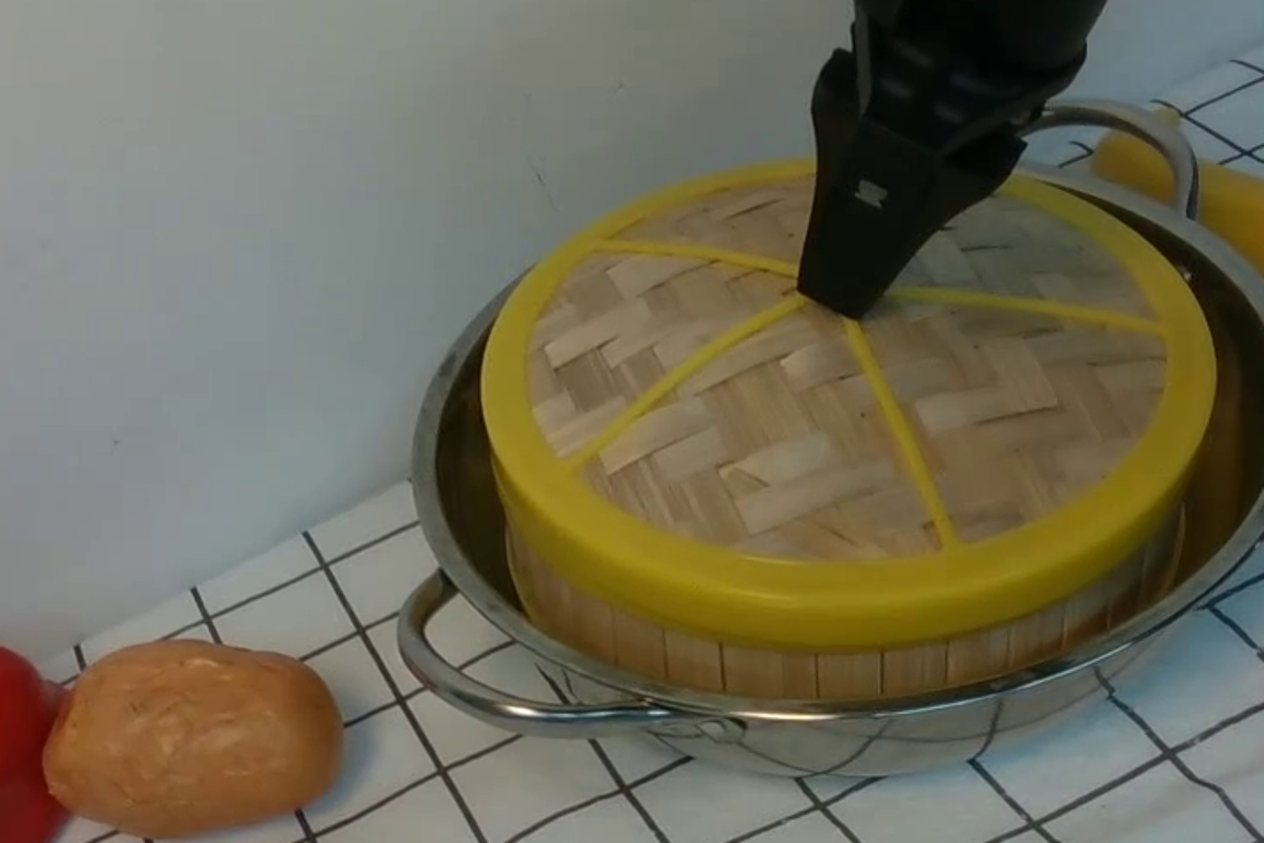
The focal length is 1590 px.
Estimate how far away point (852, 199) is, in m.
0.42
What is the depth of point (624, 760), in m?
0.50
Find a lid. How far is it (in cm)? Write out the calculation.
Pixel: (811, 480)
Edge pixels: (483, 387), (1202, 429)
Size in pixels = sqrt((1202 - 483)^2 + (429 - 387)^2) = 720 px
Actual size: about 20.5 cm
Distance = focal length * actual size / size in pixels = 1590 * 20.5 / 720 = 45.3 cm
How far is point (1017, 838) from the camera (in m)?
0.46
